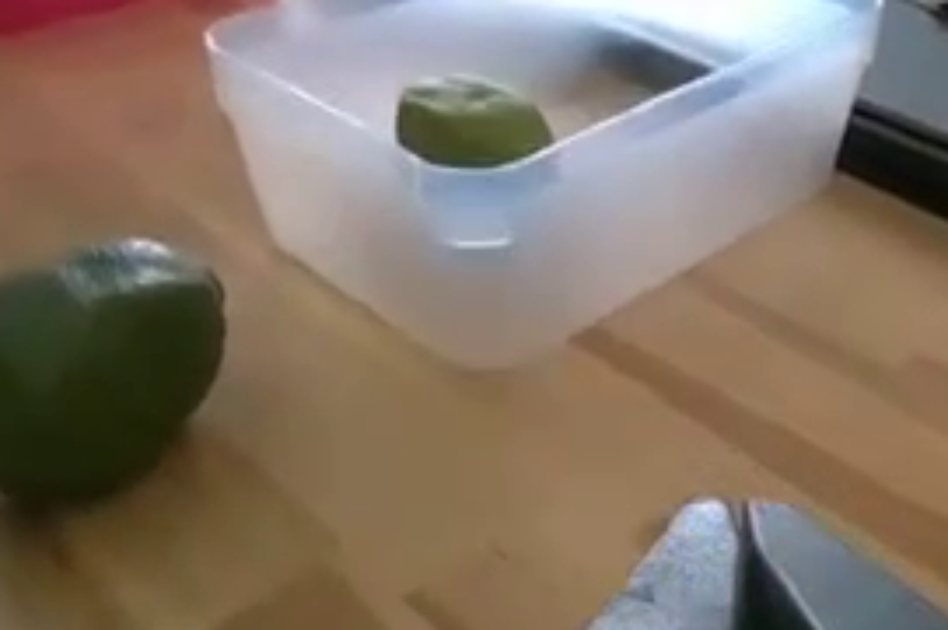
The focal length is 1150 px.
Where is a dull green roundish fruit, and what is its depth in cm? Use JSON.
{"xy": [78, 351], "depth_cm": 25.1}
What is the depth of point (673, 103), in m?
0.301
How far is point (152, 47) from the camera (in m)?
0.480
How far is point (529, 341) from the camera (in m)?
0.313
